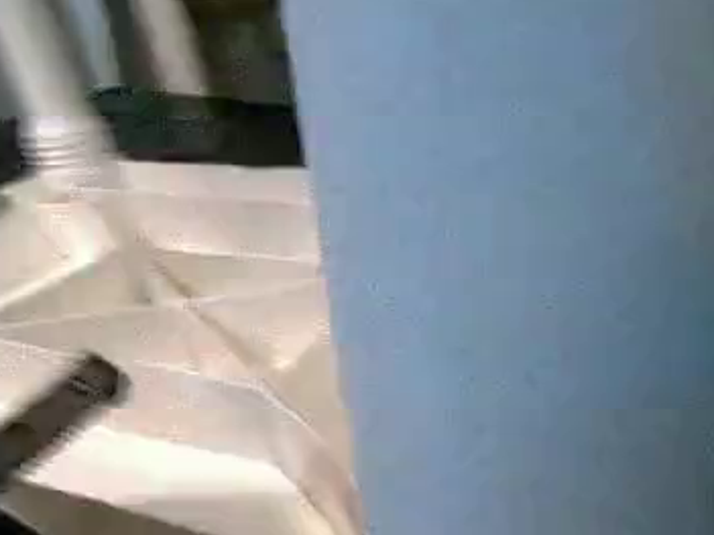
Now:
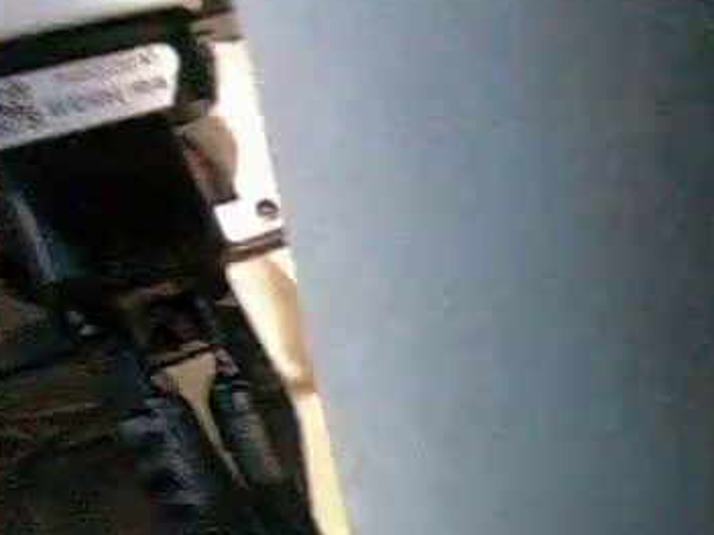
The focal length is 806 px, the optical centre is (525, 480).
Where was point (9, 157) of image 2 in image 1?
out of view
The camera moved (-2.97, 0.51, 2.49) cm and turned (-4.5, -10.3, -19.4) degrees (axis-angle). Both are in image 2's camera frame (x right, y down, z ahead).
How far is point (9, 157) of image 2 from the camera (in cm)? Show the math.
Same point in image 1: out of view, so can't triangulate
Estimated depth ~ 15.4 cm
